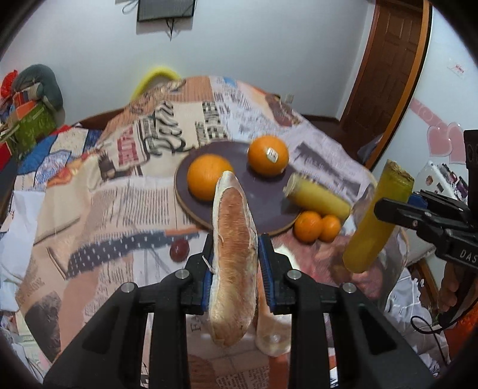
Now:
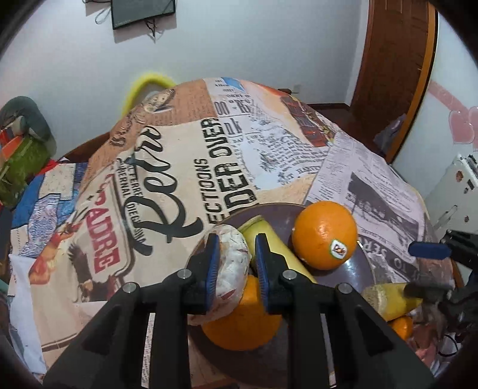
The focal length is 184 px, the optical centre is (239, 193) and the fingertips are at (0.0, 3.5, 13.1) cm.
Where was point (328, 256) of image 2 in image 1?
[266, 160]
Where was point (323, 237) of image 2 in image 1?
[263, 147]
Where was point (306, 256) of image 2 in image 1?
[253, 162]
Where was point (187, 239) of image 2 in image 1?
[184, 154]
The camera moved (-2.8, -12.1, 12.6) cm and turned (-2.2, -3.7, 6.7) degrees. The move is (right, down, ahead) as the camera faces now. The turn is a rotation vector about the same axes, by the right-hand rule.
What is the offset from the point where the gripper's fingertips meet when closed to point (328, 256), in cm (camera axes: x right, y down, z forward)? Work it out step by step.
Match in image 1: (266, 160)
Lens distortion: too large to triangulate
Depth by eye ≈ 13.6 cm
Right of the camera ≈ 7.5 cm
Down from the camera ≈ 5.4 cm
Offset = (right, down, depth) - fingertips = (7.5, 5.4, 13.6) - (0.0, 3.5, 13.1) = (7.5, 1.9, 0.5) cm
Between the fingers? no
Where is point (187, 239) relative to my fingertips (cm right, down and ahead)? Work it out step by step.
Match in image 1: (184, 154)
Lens distortion: small
Corrected for the turn = (184, 154) rotated by (2.2, 3.7, -6.7) degrees = (192, 153)
Parallax in y = 153 - 239 = -86 px
Pixels from centre = 153 - 193 = -40 px
Depth = (focal length × move down - pixels from centre × move ahead) / parallax = (184 × (-12.1) - (-40) × 12.6) / (-86) = (-2226.4 - (-504)) / (-86) = -1722.4 / (-86) = 20.0 cm
Right of the camera ≈ -6.0 cm
Down from the camera ≈ 5.3 cm
Offset = (right, down, depth) - fingertips = (-6.0, 5.3, 20.0) - (0.0, 3.5, 13.1) = (-6.0, 1.8, 6.9) cm
Between the fingers? no
